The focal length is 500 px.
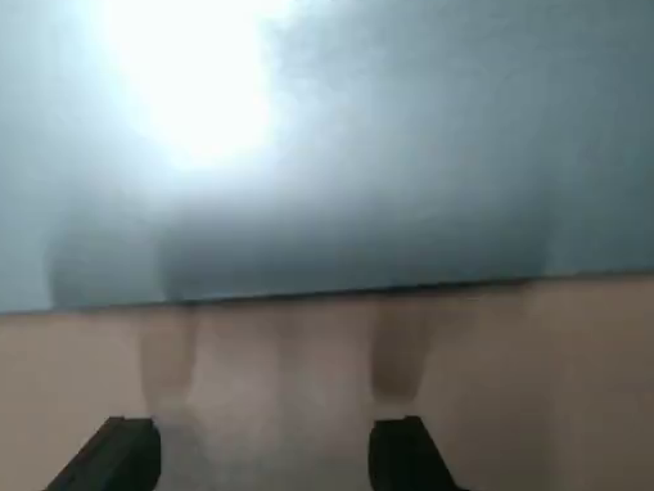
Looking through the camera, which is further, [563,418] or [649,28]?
[563,418]

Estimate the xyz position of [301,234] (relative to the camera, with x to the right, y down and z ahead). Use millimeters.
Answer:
(-9, -3, 164)

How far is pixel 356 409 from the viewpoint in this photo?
6.88 inches

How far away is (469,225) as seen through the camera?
163 mm

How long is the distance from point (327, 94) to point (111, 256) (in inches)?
3.52

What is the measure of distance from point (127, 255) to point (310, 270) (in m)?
0.062

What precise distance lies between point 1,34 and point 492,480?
0.223 metres

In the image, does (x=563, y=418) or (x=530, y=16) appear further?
(x=563, y=418)

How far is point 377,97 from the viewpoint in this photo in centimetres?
15.8

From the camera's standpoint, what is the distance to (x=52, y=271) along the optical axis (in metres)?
0.165

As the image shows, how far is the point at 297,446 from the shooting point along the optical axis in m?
0.176

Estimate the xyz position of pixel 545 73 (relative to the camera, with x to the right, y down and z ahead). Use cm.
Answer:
(6.6, -5.2, 15.6)

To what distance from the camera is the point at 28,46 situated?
15.3 centimetres

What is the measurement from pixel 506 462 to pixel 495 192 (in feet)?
0.321

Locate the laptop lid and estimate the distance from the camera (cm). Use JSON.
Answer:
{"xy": [333, 129], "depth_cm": 16.0}

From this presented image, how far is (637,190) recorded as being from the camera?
0.162 meters

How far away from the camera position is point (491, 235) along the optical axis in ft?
0.536
